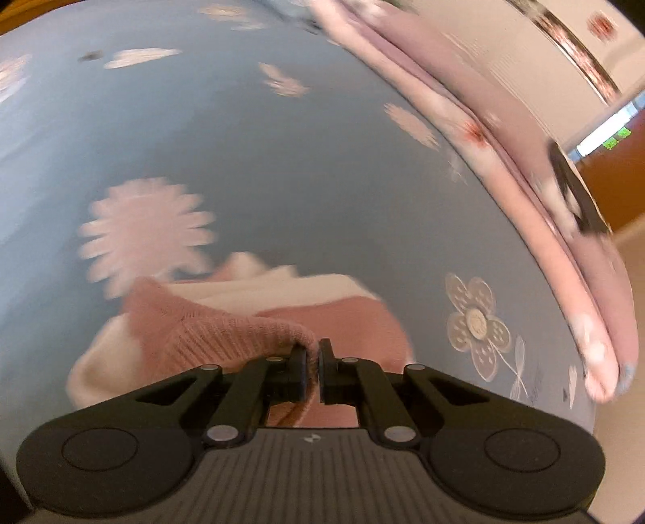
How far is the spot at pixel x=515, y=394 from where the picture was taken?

Approximately 427 millimeters.

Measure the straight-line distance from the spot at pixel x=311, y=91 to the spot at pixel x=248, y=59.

Approximately 168 millimeters.

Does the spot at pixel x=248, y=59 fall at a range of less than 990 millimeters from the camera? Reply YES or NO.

YES.

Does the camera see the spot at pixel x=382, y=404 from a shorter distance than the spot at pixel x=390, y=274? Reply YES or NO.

YES.

